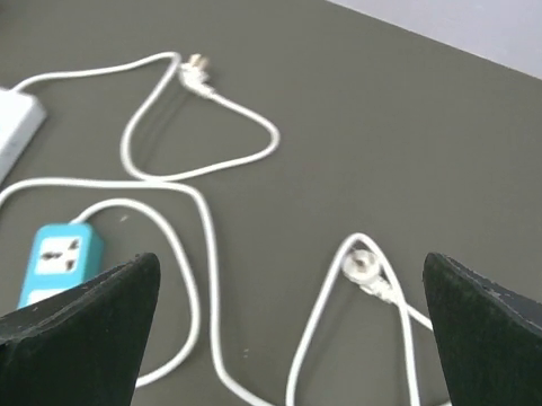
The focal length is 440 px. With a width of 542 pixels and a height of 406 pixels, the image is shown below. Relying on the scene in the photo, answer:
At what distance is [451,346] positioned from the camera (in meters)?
0.120

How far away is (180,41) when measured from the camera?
568 millimetres

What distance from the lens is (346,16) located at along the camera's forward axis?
593 millimetres

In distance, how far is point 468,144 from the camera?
0.497 meters

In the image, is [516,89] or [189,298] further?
[516,89]

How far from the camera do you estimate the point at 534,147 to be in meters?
0.496

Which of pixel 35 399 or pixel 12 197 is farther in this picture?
pixel 12 197

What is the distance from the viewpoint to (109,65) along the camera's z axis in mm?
548

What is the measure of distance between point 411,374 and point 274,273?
6.00 inches

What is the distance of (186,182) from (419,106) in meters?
0.289

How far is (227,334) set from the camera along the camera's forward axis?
0.401 metres

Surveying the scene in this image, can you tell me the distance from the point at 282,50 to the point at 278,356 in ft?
1.221

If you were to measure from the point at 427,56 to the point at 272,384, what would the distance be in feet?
1.441

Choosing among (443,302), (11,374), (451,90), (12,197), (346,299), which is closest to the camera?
(11,374)

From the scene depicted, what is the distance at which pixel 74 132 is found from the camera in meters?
0.502

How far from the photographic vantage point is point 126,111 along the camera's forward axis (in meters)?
0.517

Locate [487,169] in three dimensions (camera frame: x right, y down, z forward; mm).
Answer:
(245, -38, 482)

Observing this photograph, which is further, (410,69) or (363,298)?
(410,69)

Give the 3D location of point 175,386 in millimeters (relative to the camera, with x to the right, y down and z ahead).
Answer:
(-81, 156, 381)

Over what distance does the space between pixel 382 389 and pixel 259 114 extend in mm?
318

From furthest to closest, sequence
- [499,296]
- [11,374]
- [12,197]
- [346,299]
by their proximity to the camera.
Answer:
[12,197]
[346,299]
[499,296]
[11,374]

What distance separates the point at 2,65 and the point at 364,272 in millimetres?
487

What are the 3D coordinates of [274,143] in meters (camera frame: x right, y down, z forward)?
(0.004, -0.066, 0.494)
